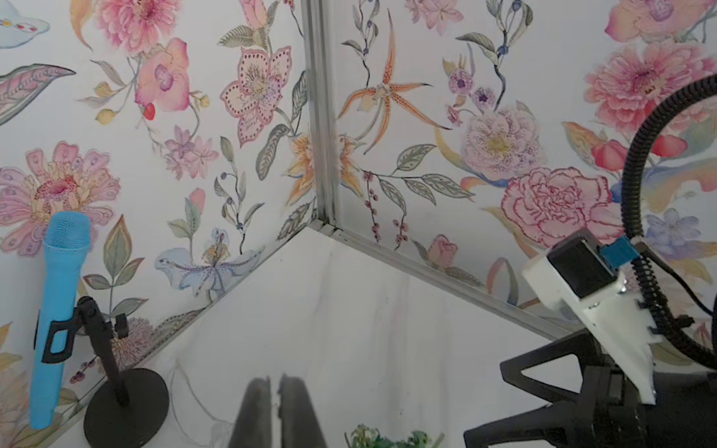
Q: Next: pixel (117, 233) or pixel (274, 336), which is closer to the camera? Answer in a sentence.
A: The nearer one is pixel (117, 233).
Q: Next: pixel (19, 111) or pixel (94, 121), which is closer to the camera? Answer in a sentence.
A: The nearer one is pixel (19, 111).
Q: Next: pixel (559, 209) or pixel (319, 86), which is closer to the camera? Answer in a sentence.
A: The nearer one is pixel (559, 209).
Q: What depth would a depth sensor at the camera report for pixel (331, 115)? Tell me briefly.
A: Roughly 851mm.
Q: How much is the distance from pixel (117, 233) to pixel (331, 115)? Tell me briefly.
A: Somewhere around 444mm.
